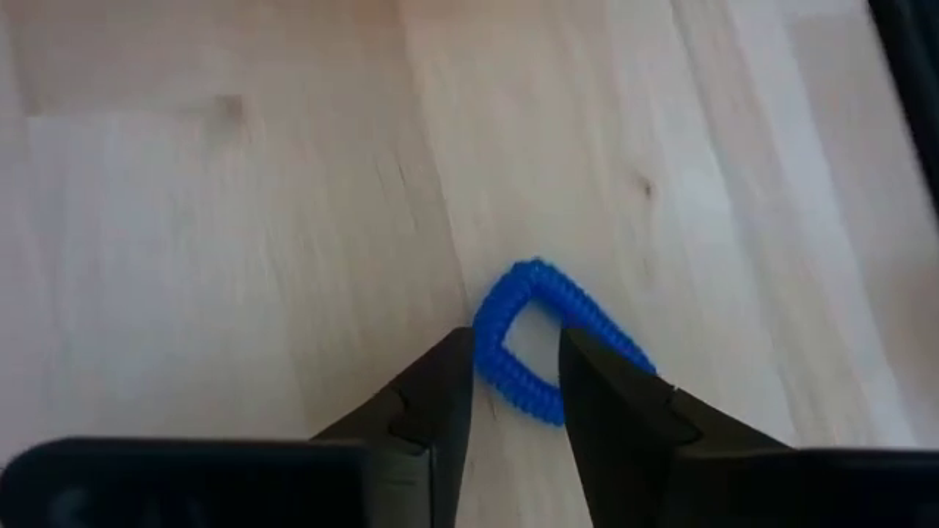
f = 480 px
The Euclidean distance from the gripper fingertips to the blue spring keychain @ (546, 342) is 2.4 centimeters.
